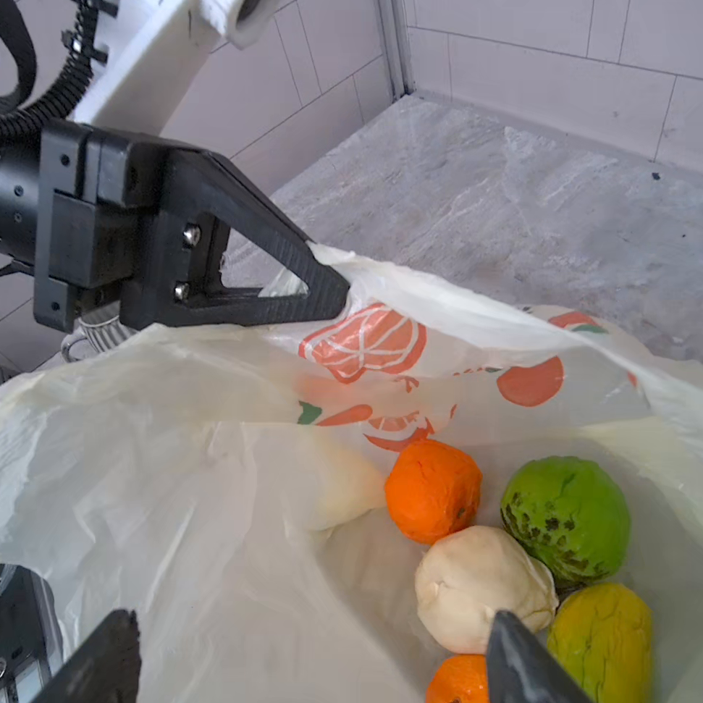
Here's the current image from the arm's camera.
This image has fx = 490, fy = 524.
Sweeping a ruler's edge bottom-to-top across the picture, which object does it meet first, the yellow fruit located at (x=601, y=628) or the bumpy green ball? the yellow fruit
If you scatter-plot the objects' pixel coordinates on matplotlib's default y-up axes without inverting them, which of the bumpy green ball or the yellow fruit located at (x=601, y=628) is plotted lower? the bumpy green ball
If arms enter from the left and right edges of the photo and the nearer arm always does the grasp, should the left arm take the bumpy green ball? no
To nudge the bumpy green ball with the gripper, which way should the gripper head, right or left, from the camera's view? right
